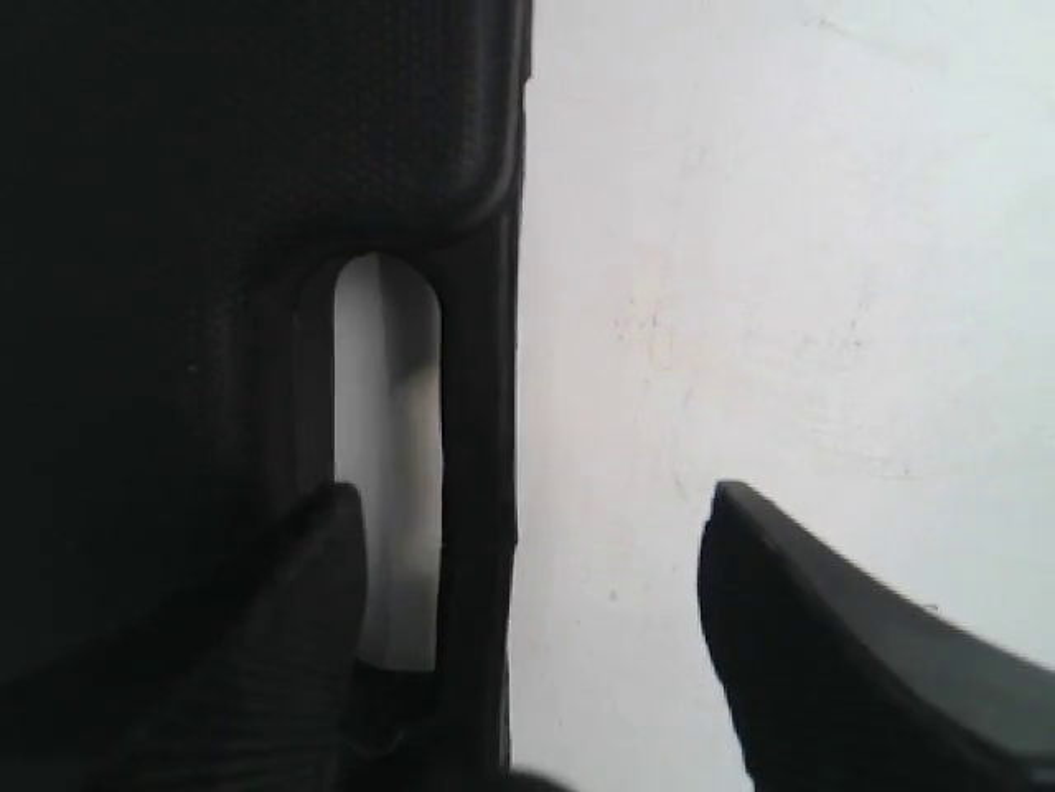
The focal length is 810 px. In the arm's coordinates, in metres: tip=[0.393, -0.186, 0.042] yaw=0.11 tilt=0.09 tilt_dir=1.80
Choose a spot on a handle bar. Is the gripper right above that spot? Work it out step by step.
Handle bar: at (473, 429)
Going straight down, the gripper lands at: (534, 411)
Offset right in the image ≈ -0.011 m
Offset up in the image ≈ 0.014 m, ignoring height (the point only appears below the landing spot because of the viewpoint)
Image right, in the arm's axes = (cos(yaw), sin(yaw)) = (cos(0.11), sin(0.11)) = (0.994, 0.110)
Image up, in the arm's axes = (-sin(yaw), cos(yaw)) = (-0.110, 0.994)
Move = offset right × image right + offset up × image up = -0.011 × (0.994, 0.110) + 0.014 × (-0.110, 0.994) = (-0.012, 0.013) m
New position = tip + move = (0.393, -0.186) + (-0.012, 0.013) = (0.381, -0.173) m
Length of the move = √((-0.012)² + 0.013²) = 0.018 m
Lined up (within 0.02 m)? 0.018 < 0.02, so yes
